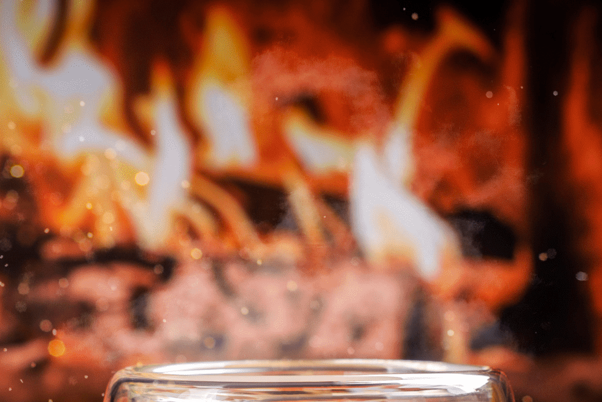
(1) Give me the range from the camera to the glass rim.
Solution: 19.2 inches.
(2) How long is the glass rim, as best you can tell?
Solution: 3.3 inches.
